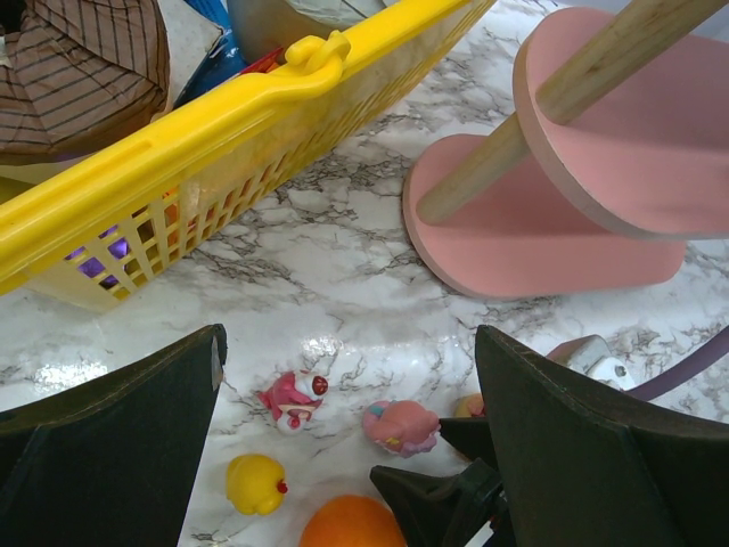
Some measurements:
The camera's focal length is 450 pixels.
<question>Suppose the image is cut in two down the middle and only the left piece is saved. Is the part of the yellow basket at [163, 188] in the saved piece?</question>
<answer>yes</answer>
<question>To make 'the pink-and-white figurine at [294, 396] is ___ the camera than the wooden post at [649, 25]' false, which would you put in the blank, farther from or closer to?</question>
<answer>closer to</answer>
<question>If the pink-and-white figurine at [294, 396] tows the wooden post at [649, 25] behind it, which way is the pair heading in the image, right or left?</question>
<answer>left</answer>
<question>If tape were laid horizontally from the left edge of the picture, which would it reach only using more tape, the wooden post at [649, 25] or the pink-and-white figurine at [294, 396]?</question>
<answer>the wooden post</answer>
